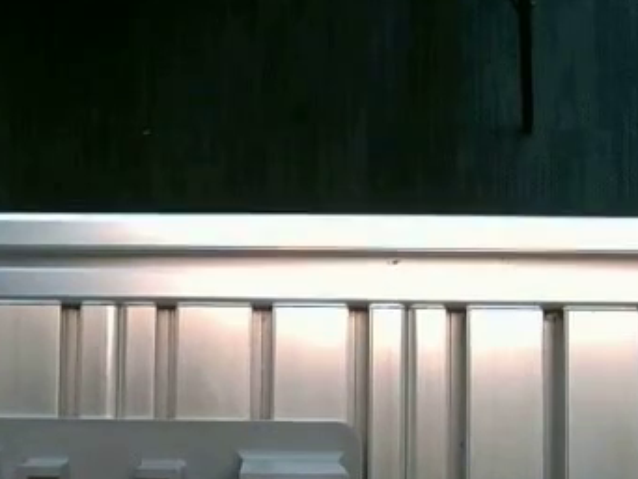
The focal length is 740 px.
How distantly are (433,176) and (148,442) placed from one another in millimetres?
904

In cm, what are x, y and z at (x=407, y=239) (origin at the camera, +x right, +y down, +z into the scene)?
(3.5, 0.1, 30.7)

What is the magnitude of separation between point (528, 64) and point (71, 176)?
70.4 centimetres

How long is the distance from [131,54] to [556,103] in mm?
643

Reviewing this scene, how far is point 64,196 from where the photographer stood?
3.593 ft

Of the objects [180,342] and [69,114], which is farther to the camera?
[69,114]

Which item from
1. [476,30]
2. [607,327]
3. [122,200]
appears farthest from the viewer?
[476,30]

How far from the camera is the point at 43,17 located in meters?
1.134

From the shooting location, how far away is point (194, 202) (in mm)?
1106

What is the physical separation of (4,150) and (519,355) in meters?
0.988

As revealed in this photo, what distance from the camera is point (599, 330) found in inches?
12.20

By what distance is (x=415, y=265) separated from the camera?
12.09 inches

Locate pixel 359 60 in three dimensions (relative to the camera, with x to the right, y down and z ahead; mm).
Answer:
(57, -265, 1155)

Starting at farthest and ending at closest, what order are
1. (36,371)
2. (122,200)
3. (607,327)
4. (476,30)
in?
(476,30)
(122,200)
(607,327)
(36,371)

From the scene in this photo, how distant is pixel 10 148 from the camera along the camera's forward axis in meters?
1.101

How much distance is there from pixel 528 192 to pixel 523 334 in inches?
34.31

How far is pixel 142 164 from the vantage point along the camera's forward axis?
43.68 inches

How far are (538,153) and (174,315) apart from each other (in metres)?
0.949

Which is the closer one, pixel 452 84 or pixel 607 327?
pixel 607 327

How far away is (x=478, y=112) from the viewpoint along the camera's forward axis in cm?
115.6

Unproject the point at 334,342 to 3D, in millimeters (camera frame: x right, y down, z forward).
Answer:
(6, 42, 300)

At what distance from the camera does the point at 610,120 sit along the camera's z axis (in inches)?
46.08

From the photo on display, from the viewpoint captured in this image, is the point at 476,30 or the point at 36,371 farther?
the point at 476,30
